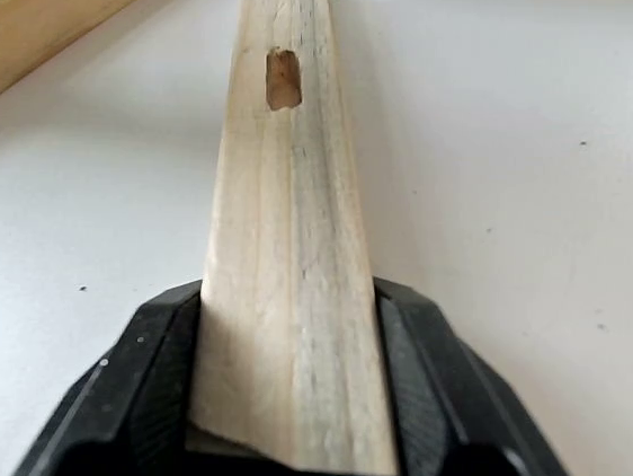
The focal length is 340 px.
What distance separates the spot at (229, 440) from the camera? Answer: ~6.2 centimetres.
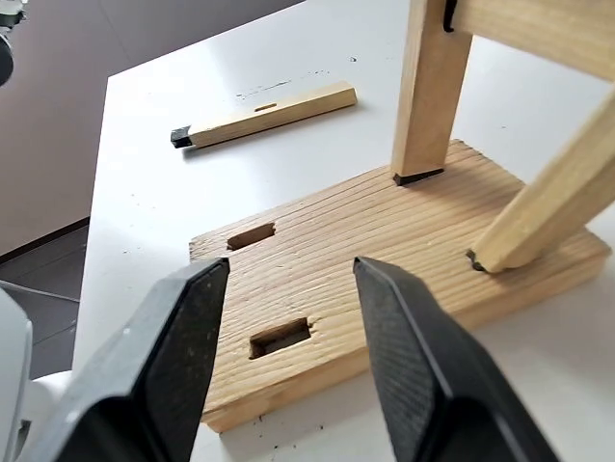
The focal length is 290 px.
What distance separates the spot at (427, 144) from the camera? Answer: ~20.0 centimetres.
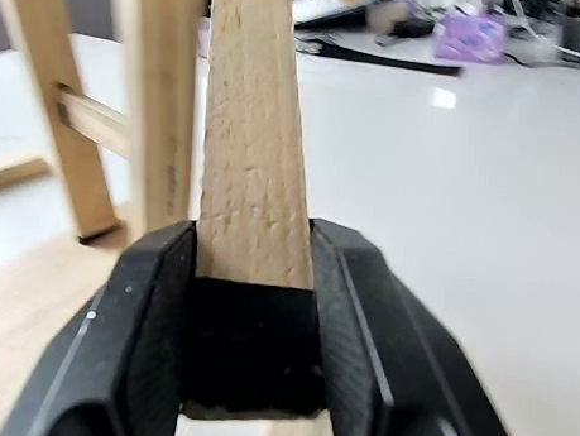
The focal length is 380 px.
What distance separates the spot at (291, 279) from the camera? Answer: ~9.0 centimetres.
